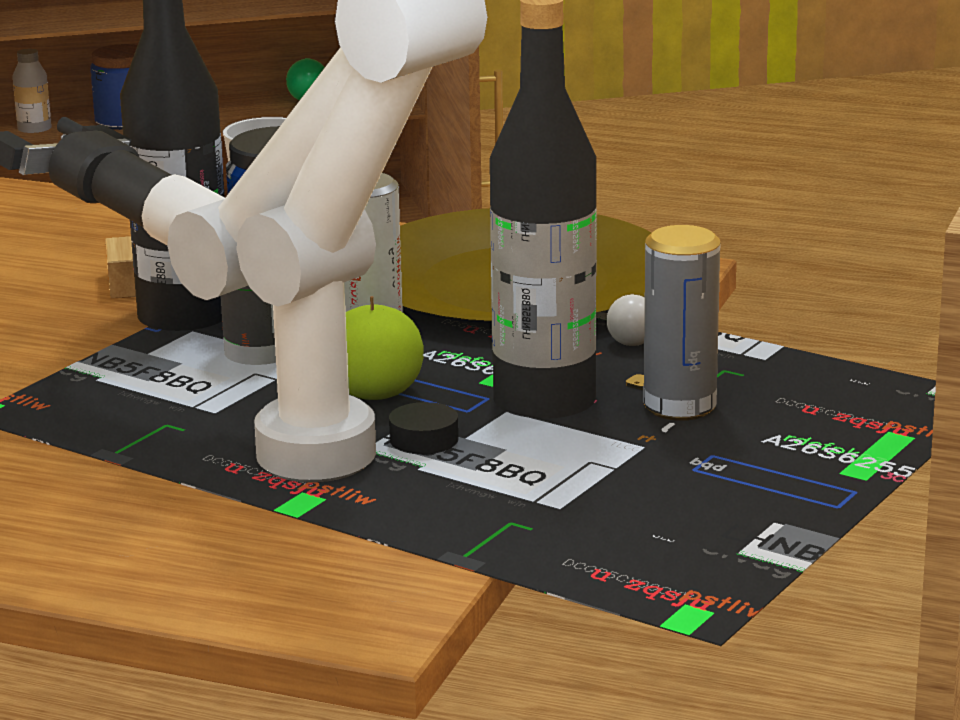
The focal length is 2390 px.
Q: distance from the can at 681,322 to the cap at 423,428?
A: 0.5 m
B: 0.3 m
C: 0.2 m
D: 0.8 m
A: C
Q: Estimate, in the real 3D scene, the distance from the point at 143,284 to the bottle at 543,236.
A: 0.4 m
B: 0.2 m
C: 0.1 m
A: A
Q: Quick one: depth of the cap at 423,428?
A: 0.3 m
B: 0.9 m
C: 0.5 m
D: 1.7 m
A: D
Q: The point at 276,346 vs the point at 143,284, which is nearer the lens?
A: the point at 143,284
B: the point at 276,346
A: B
